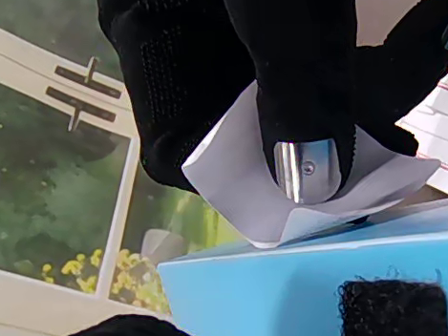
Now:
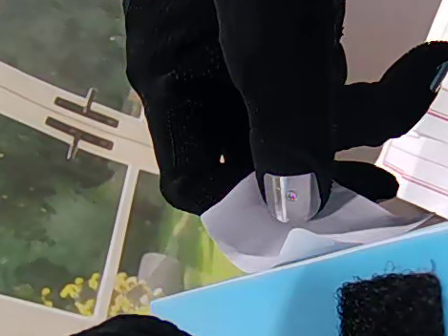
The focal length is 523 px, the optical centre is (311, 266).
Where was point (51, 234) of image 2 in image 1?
[51, 208]
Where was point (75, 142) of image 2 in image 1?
[77, 113]
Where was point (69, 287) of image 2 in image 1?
[70, 264]
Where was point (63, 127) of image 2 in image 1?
[64, 97]
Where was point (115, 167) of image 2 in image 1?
[117, 140]
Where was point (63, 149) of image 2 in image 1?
[64, 120]
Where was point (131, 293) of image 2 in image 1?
[134, 270]
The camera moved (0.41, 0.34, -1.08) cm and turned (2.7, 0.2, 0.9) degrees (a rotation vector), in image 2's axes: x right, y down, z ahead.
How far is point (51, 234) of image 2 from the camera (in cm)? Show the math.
Match in image 1: (51, 208)
Lens distortion: small
Corrected for the turn = (51, 208) rotated by (-2.7, -0.2, -0.9) degrees = (49, 237)
Disparity in y = 237 - 234 = 3 px, too small to triangulate
Estimated depth ≈ 50.5 cm
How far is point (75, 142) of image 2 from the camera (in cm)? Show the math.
Match in image 1: (77, 113)
Lens distortion: small
Corrected for the turn = (77, 113) rotated by (-2.7, -0.2, -0.9) degrees = (76, 143)
Disparity in x = 76 - 75 = 1 px, too small to triangulate
Estimated depth ≈ 56.6 cm
